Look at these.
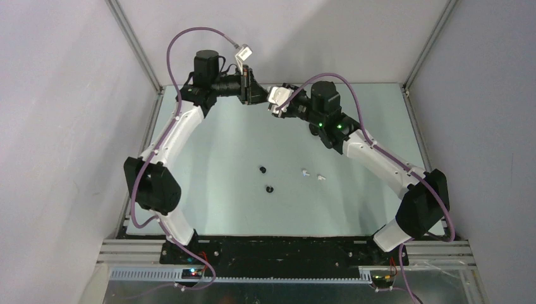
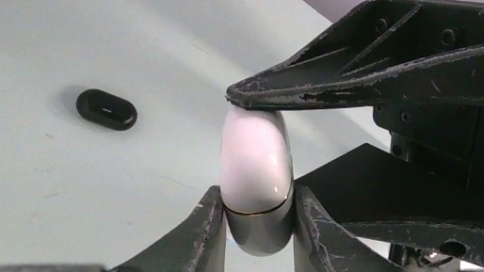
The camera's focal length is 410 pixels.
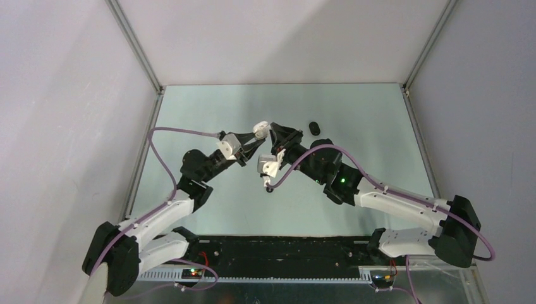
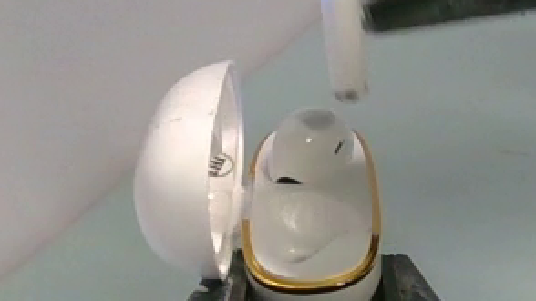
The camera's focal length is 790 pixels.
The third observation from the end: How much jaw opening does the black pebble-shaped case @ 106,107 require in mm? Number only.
39

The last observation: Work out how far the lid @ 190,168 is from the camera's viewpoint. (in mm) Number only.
127

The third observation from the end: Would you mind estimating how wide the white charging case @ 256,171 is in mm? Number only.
23

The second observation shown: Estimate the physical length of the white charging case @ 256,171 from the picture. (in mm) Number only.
47

